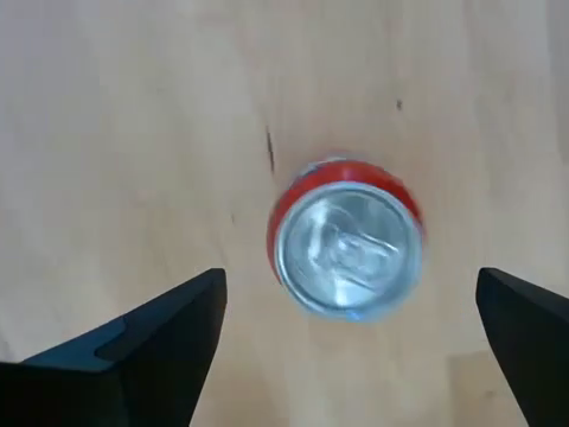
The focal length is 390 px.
less depth (the spot at column 378, row 33 vs the red can)	the red can
the spot at column 116, row 338 z-depth	67 mm
